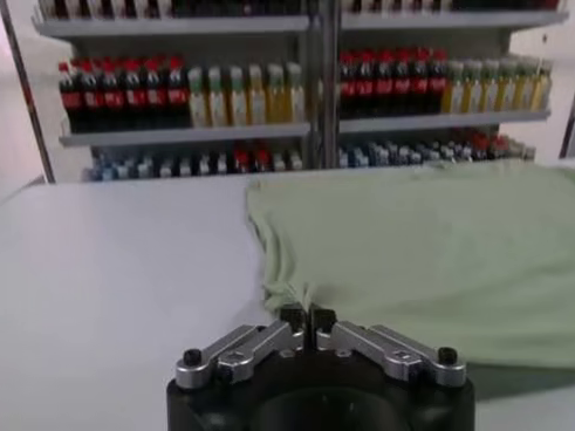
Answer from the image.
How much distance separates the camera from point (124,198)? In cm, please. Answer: 58 cm
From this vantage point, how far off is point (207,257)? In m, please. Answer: 0.42 m
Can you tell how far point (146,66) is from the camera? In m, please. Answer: 1.31 m
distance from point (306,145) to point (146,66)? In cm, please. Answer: 64 cm
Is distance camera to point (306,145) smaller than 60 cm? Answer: No
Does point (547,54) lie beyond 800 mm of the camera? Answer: Yes
